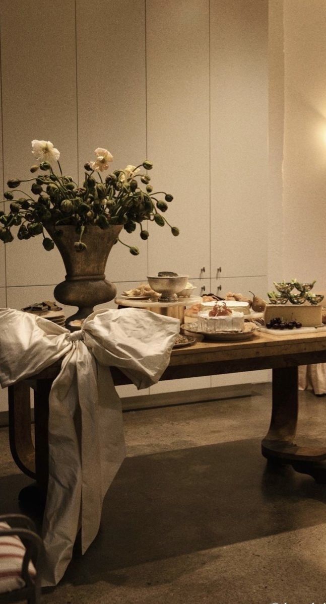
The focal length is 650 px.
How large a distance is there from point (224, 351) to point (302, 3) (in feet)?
13.3

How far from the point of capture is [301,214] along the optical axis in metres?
5.54

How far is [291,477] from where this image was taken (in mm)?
3357

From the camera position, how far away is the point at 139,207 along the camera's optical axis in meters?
2.57

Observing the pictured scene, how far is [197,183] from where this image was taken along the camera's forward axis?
4.84m

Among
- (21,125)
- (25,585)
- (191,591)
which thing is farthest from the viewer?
(21,125)

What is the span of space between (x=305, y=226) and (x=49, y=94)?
8.02 ft

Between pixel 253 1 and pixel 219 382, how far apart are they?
2.95 m

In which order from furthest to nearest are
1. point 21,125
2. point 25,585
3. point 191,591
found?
point 21,125 → point 191,591 → point 25,585

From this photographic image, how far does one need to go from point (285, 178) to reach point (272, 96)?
0.68 meters

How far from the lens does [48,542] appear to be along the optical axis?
7.45 feet

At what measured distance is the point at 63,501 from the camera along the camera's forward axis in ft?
7.45

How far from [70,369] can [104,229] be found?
1.99ft

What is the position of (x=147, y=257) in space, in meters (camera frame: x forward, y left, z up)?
(4.71, 0.11, 0.32)

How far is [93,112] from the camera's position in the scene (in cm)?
448

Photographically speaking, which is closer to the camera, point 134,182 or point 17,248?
point 134,182

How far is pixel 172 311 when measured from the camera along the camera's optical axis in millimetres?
2668

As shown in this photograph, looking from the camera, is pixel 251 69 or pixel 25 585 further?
pixel 251 69

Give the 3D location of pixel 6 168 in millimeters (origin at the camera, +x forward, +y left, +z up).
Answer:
(4266, 1032, 885)

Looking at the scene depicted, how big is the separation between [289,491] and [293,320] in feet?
3.05

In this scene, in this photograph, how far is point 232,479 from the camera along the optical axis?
131 inches

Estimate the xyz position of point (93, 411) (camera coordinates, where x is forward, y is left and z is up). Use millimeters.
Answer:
(2254, 243, -383)

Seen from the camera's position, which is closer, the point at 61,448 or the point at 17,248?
the point at 61,448
